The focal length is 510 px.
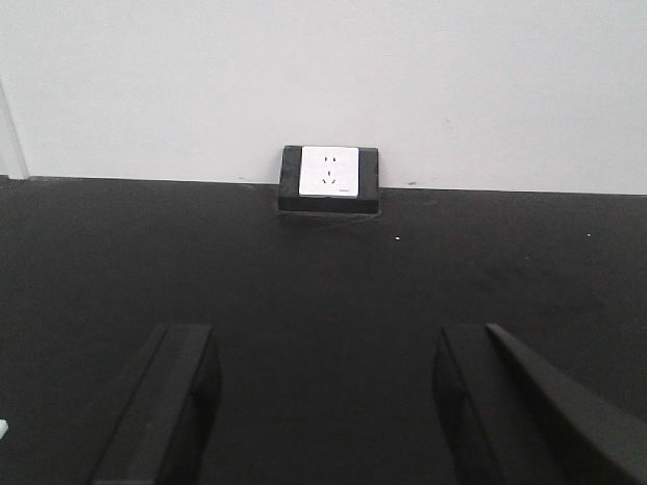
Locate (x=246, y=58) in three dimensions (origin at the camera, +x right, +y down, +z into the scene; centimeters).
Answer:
(-11.0, -26.2, 72.8)

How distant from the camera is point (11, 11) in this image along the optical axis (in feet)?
2.337

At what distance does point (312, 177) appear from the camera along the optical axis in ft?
2.470

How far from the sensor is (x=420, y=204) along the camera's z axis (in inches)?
30.49

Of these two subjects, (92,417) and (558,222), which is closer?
(92,417)

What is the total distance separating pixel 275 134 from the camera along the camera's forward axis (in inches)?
31.01

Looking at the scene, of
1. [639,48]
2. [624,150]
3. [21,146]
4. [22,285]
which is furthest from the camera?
[21,146]

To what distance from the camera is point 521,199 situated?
30.99 inches

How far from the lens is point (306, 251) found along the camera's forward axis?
0.666 meters

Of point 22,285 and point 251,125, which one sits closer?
point 22,285

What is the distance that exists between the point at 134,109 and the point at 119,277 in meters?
0.295

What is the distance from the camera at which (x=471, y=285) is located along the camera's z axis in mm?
605

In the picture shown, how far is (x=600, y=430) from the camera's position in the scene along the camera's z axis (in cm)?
7.4

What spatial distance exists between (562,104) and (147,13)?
0.595m

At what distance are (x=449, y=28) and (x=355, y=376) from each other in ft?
1.584

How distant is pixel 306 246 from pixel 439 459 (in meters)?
0.330

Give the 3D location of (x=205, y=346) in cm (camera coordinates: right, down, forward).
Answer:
(-2.4, 2.1, 10.7)

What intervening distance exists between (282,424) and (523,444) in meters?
0.388

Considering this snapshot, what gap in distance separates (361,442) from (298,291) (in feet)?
0.679

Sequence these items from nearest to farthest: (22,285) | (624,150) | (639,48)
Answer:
(22,285), (639,48), (624,150)

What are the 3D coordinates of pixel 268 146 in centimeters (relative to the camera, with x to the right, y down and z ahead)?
(-8.6, -15.1, 79.9)

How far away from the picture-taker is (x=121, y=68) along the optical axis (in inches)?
29.37
